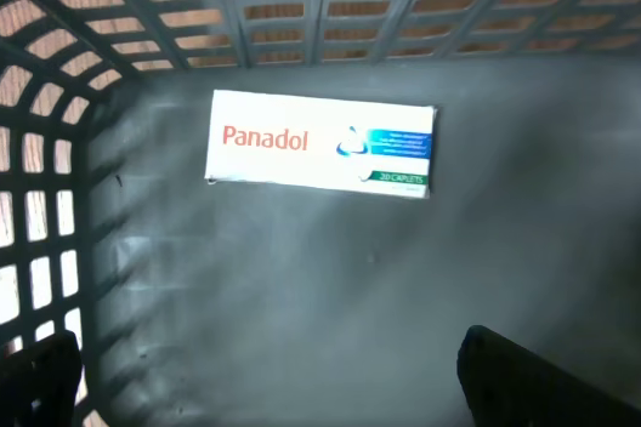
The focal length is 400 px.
To line the hand up with the Panadol box at column 316, row 142, how far left or right, and how far up or down? Round it.
right by 1 in, up by 0 in

What distance is the Panadol box at column 316, row 142 from the camera at? Round it.
8 in

